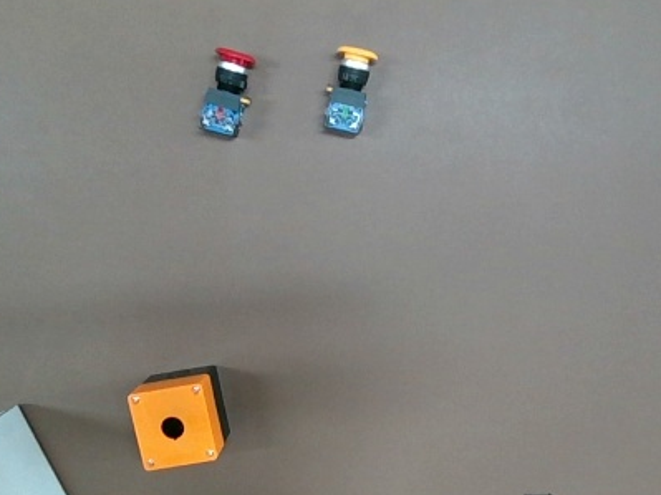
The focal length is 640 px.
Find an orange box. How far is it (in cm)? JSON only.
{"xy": [176, 409], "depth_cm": 60.1}
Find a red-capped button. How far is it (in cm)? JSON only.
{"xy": [231, 57], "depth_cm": 59.0}
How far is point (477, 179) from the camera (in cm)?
63.9
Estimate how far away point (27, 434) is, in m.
0.652
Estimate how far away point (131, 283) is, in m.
0.646
